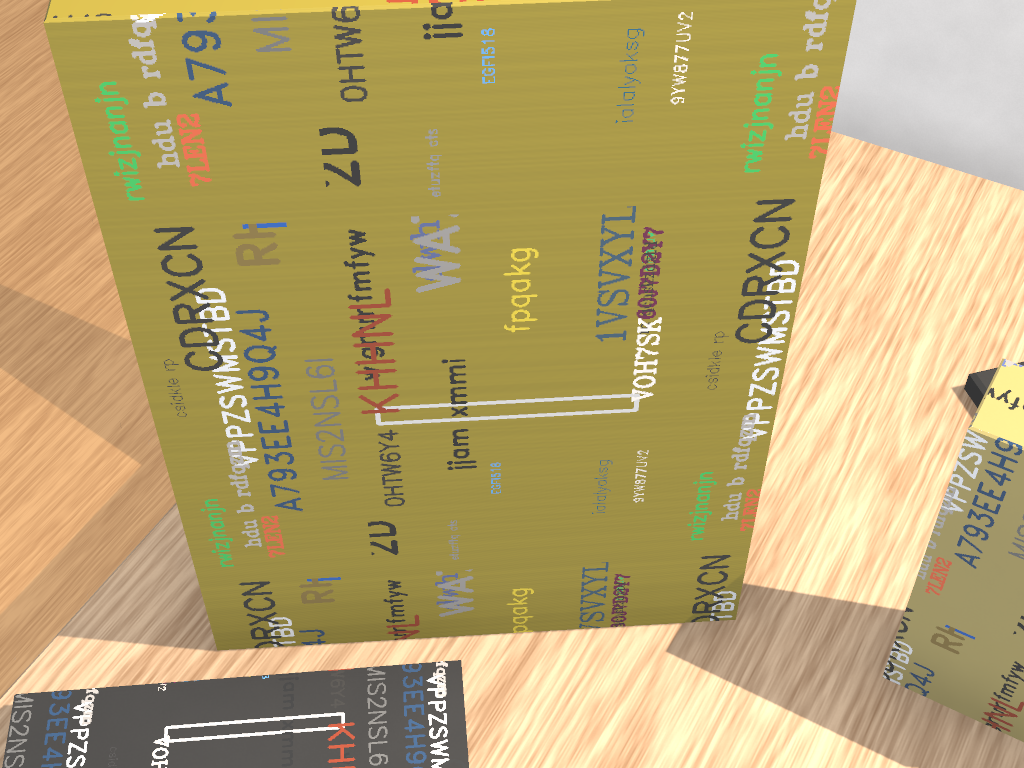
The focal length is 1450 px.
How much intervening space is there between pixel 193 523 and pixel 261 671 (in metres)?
0.086

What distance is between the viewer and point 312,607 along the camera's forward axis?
567 mm

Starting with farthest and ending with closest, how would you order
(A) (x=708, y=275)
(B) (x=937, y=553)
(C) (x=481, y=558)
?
(C) (x=481, y=558), (B) (x=937, y=553), (A) (x=708, y=275)

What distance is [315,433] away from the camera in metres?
0.492

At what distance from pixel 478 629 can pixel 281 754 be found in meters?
0.094

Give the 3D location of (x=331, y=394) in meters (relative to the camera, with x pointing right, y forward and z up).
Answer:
(-0.060, 0.479, -0.003)

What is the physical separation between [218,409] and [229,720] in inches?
5.51

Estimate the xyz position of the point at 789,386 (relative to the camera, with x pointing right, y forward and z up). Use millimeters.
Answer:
(131, 683, -1)

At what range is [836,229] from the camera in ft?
2.493

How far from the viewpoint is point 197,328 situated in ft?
1.484

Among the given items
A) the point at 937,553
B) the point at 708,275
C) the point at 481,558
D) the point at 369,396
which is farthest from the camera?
the point at 481,558

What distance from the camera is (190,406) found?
478 millimetres

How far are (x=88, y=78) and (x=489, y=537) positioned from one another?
23.4cm

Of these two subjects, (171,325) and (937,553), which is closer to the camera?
(171,325)

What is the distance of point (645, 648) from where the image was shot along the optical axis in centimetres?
58.5

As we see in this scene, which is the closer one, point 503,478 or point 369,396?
point 369,396

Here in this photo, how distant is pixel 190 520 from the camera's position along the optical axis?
52.2 cm

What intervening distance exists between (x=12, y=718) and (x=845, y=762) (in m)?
0.318

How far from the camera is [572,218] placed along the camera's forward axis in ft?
1.410

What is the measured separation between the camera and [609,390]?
1.596ft

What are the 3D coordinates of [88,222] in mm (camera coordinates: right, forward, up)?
(-597, 2042, 228)

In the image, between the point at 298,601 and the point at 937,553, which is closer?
the point at 937,553

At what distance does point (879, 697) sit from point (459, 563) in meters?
0.174
